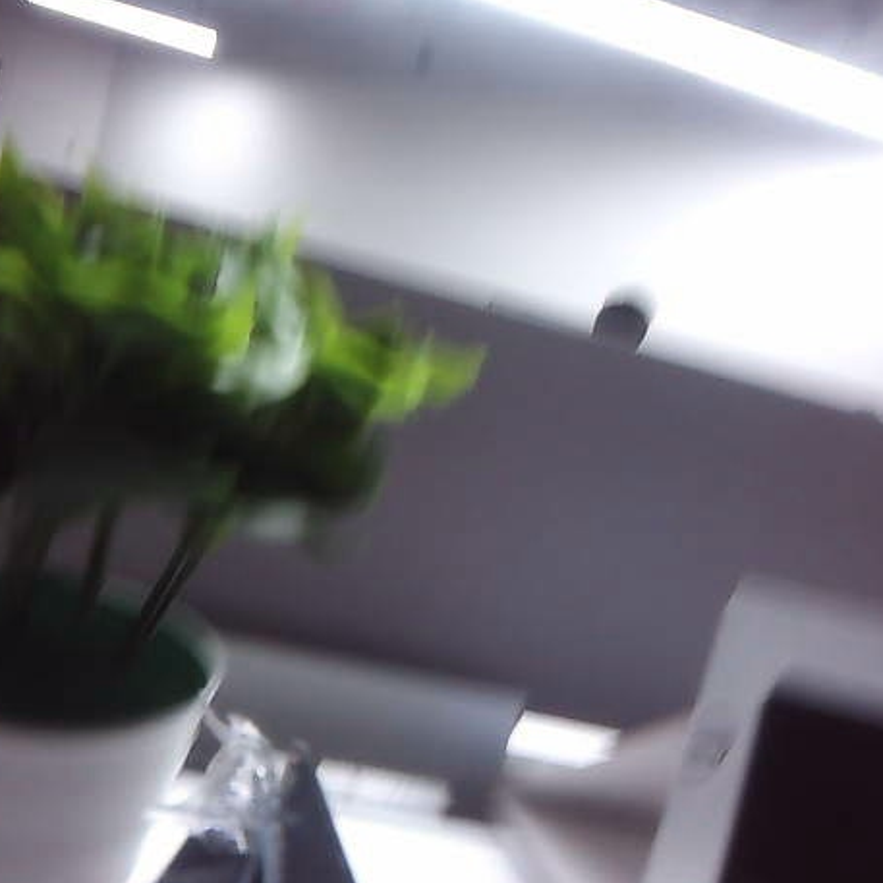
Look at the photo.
Prompt: How far off is the potted plant located at <35, 601> from the hand's fingertips in cm?
Response: around 36.9 cm

